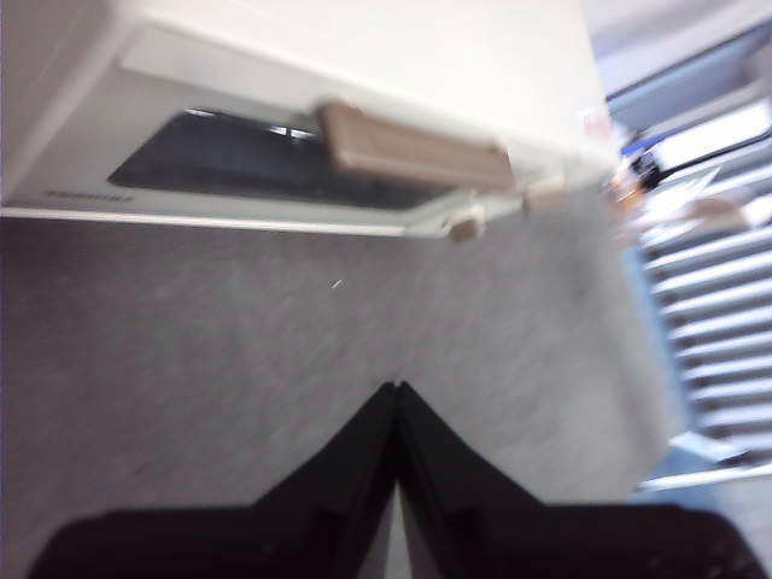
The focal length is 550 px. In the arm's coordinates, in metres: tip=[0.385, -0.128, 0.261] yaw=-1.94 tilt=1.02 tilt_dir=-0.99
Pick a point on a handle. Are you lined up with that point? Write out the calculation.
Handle: at (413, 150)
Going straight down, the gripper lands at: (77, 485)
Offset right in the picture ≈ 0.058 m
Offset up in the picture ≈ 0.135 m
Picture right, in the arm's axes = (cos(yaw), sin(yaw)) = (cos(-1.94), sin(-1.94)) = (-0.361, -0.933)
Picture up, in the arm's axes = (-sin(yaw), cos(yaw)) = (0.933, -0.361)
Move = offset right · picture right + offset up · picture up = 0.058 · (-0.361, -0.933) + 0.135 · (0.933, -0.361) = (0.105, -0.103) m
Target = tip + move = (0.385, -0.128) + (0.105, -0.103) = (0.490, -0.231) m
Distance to move = √(0.105² + (-0.103)²) = 0.147 m
Lined up (within 0.02 m)? 0.147 ≥ 0.02, so no
